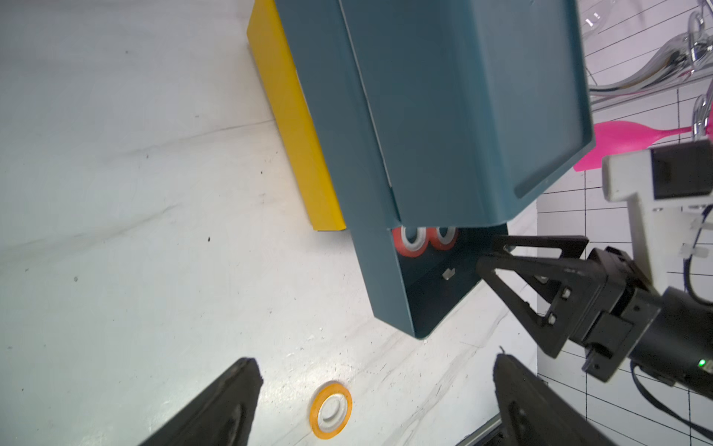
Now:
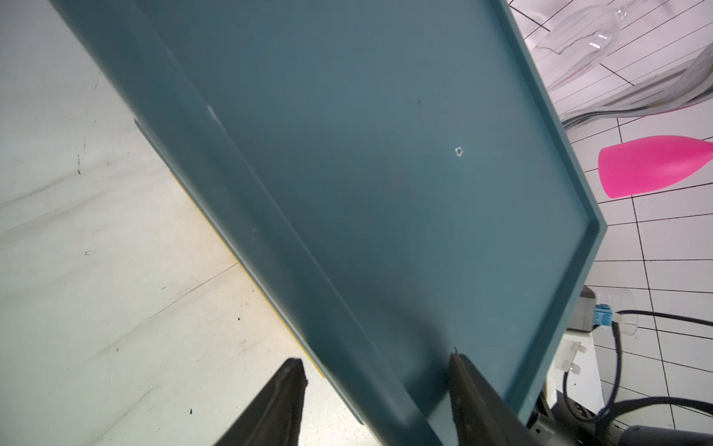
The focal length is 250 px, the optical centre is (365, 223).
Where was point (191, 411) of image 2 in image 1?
[209, 239]
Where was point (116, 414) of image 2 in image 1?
[140, 216]
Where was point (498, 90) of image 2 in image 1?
out of view
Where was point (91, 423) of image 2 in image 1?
[115, 215]
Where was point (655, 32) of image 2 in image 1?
[628, 39]
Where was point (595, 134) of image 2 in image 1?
hidden
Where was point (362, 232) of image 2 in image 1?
out of view
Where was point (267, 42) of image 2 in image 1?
out of view
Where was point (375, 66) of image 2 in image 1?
out of view
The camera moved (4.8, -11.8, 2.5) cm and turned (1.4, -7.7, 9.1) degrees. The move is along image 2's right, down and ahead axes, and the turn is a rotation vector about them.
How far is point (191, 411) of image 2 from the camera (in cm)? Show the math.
Match in image 1: (209, 239)
Lens distortion: small, but non-square pixels can throw off triangulation
Depth ≈ 22.6 cm
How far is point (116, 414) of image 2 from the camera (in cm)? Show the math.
Match in image 1: (140, 216)
Lens distortion: small, but non-square pixels can throw off triangulation
Depth ≈ 20.3 cm
